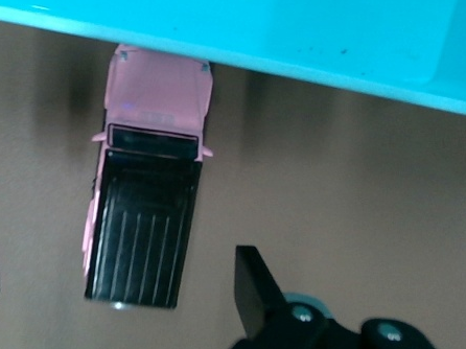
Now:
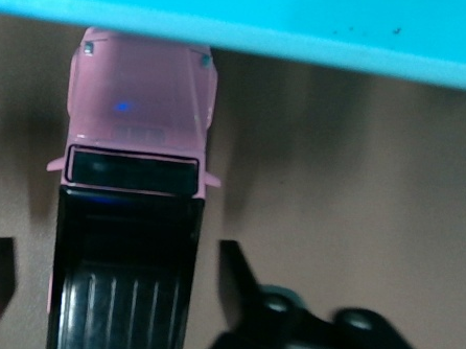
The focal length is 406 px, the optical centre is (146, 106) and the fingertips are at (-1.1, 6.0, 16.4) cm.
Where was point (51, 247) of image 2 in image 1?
[87, 182]
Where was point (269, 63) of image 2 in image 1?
[250, 71]
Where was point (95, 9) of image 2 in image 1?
[128, 35]
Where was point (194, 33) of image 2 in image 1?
[198, 53]
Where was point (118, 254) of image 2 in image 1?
[142, 196]
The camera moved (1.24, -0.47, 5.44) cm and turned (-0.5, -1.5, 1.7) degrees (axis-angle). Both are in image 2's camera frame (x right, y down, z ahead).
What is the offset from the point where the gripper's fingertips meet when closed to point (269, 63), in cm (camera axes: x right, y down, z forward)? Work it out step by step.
In image 1: (250, 71)
Lens distortion: small
With the camera's turn undone = (250, 71) rotated by (0.5, 1.5, -1.7) degrees = (260, 64)
Shift in x = 260 − 269 = -9 px, too small to triangulate
Depth by eye ≈ 16.3 cm
Right of the camera = (x − centre x) × depth ÷ focal length = (269 − 146) × 16.3 ÷ 406 = 4.9 cm
Down from the camera = (y − centre y) × depth ÷ focal length = (63 − 106) × 16.3 ÷ 406 = -1.7 cm
From the fingertips = (right, down, depth) − fingertips = (4.9, -1.7, 16.3) − (-1.1, 6.0, 16.4) = (6.0, -7.7, -0.1) cm
Between the fingers? no
